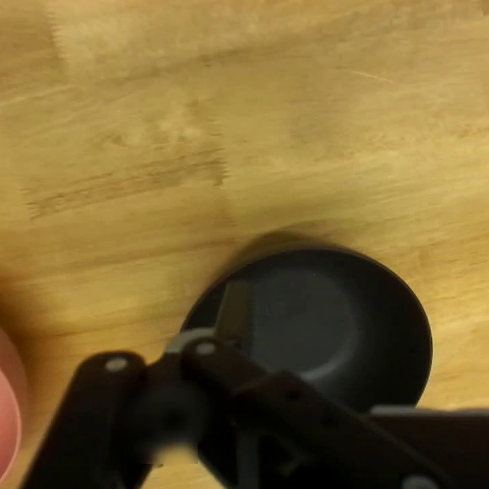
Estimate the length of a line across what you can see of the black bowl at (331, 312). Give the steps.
Physical span ≈ 15.8 cm
Edge pixels: (232, 274), (431, 365)
Span in pixels = √((431 - 232)² + (365 - 274)²) = 219 px
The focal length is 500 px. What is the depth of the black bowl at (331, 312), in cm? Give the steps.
Distance from the camera = focal length · physical span / span in pixels = 500 · 15.8 / 219 = 36.1 cm
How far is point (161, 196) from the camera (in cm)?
34.5
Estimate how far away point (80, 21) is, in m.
0.303
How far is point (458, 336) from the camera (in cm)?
41.5
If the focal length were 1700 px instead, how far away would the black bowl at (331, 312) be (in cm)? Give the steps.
Distance from the camera = focal length · physical span / span in pixels = 1700 · 15.8 / 219 = 122.6 cm
